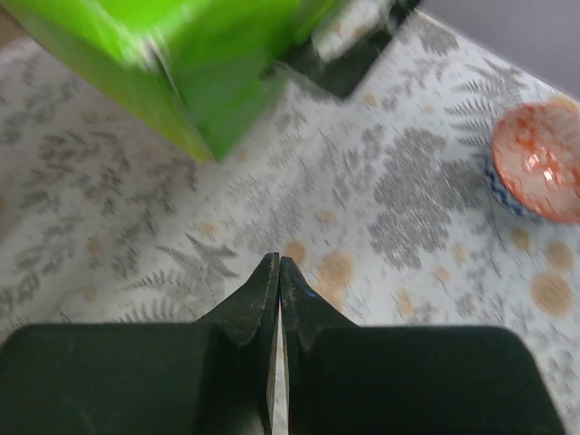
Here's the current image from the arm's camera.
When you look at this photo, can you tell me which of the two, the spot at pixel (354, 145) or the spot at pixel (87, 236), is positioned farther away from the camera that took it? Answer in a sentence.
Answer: When the spot at pixel (354, 145) and the spot at pixel (87, 236) are compared by camera distance, the farther is the spot at pixel (354, 145).
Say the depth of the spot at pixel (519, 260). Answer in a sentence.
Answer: The distance from the camera to the spot at pixel (519, 260) comes out to 33.3 centimeters.
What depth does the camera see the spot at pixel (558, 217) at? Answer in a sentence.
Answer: From where the picture was taken, the spot at pixel (558, 217) is about 28.9 centimeters away.
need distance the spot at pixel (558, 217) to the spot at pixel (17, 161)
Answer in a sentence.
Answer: The spot at pixel (558, 217) and the spot at pixel (17, 161) are 47.4 centimeters apart.
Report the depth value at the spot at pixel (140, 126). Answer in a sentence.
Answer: From the lens, the spot at pixel (140, 126) is about 34.4 centimeters away.
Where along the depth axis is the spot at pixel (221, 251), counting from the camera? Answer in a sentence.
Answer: From where the picture was taken, the spot at pixel (221, 251) is about 31.1 centimeters away.
